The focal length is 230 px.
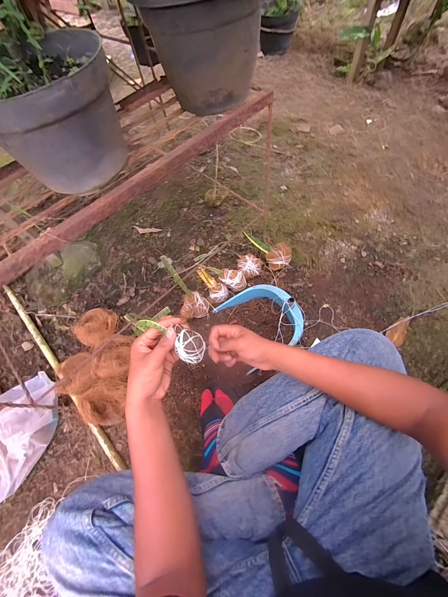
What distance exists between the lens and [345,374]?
0.394 metres

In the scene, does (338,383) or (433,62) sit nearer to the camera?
(338,383)

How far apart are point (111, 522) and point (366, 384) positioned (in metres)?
0.466

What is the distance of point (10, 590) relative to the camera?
533 mm

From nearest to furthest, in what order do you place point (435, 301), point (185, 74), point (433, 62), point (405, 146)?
point (185, 74) < point (435, 301) < point (405, 146) < point (433, 62)

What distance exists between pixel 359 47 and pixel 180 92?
5.608 feet

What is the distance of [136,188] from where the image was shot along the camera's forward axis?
43.5 centimetres

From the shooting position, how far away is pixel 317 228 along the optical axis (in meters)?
0.981

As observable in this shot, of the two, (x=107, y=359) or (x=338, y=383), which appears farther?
(x=107, y=359)

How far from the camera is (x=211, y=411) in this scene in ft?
2.029

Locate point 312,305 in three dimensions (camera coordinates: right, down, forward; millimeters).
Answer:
(313, 25, 827)

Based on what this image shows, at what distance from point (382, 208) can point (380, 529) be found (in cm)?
108.5

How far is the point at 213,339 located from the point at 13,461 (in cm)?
64.3

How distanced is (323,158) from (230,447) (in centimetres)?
132.7

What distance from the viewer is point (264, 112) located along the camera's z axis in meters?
1.398

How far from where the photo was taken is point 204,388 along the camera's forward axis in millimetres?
693

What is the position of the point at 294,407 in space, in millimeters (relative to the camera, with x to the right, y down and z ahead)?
(145, 223, 479)

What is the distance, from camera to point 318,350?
518 mm

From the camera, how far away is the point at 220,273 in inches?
31.33

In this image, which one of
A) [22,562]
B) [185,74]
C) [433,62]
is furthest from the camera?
[433,62]

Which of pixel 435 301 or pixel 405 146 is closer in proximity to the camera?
pixel 435 301

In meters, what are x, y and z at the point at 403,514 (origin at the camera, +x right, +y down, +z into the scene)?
(0.285, 0.343, 0.369)

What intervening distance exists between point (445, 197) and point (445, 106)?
0.717m
